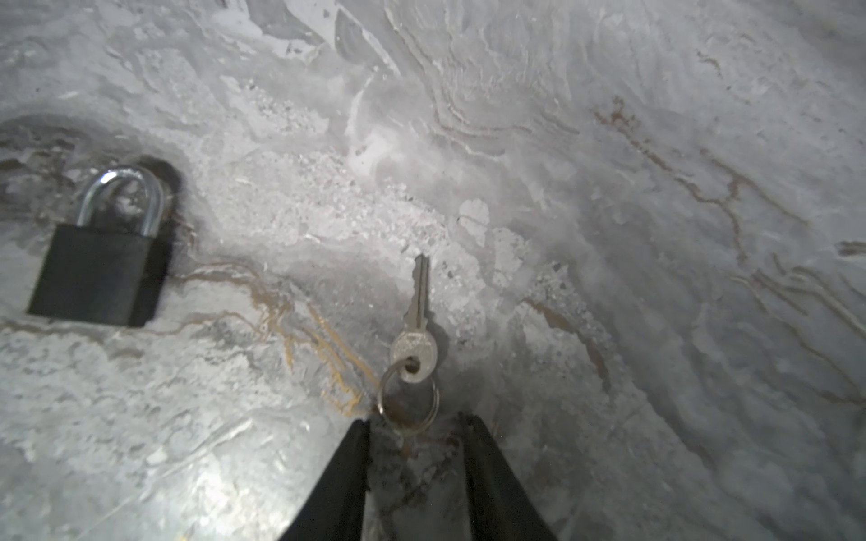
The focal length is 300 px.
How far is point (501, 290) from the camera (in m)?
0.109
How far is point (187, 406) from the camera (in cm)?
10.0
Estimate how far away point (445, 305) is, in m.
0.107
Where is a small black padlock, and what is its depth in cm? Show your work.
Location: (103, 269)
Edge pixels: (88, 321), (134, 167)
Size in the image = √((134 - 88)² + (321 - 167)²) = 161 px
True size ≈ 5.2 cm
Distance from the camera = focal length × true size / size in the image = 300 × 5.2 / 161 = 9.7 cm
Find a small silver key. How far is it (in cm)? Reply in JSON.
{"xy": [413, 344], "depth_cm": 10.3}
